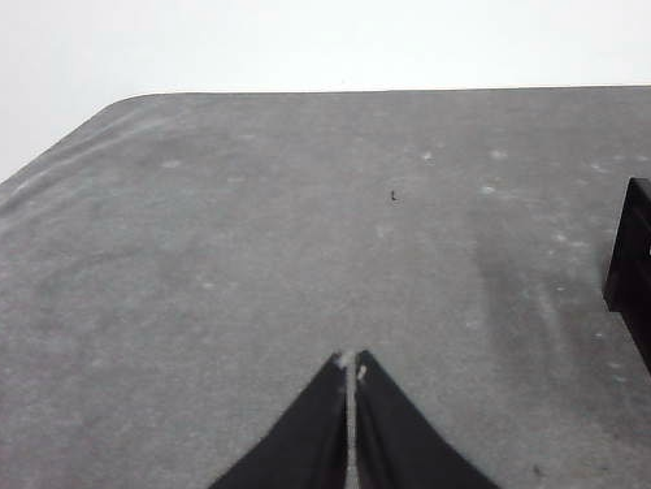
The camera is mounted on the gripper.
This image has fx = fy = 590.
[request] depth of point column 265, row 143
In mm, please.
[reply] 589 mm
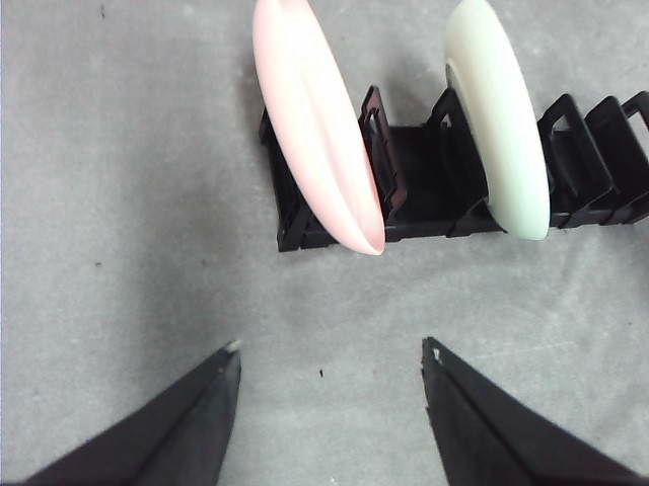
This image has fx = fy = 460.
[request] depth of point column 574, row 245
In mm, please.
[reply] 470 mm
